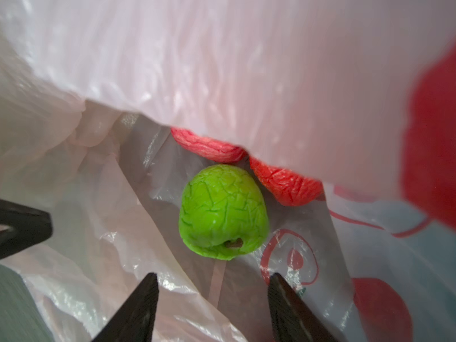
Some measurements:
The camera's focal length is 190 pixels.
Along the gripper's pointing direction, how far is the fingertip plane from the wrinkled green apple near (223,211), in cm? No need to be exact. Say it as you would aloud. two centimetres
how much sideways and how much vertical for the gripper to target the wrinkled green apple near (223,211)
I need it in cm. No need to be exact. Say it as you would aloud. right zero centimetres and up two centimetres
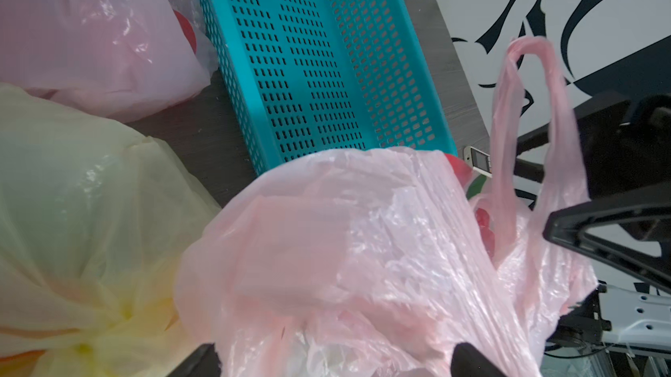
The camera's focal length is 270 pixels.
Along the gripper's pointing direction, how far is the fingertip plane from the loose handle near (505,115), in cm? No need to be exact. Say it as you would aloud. twelve centimetres
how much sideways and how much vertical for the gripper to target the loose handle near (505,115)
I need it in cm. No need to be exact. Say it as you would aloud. right eleven centimetres and up six centimetres
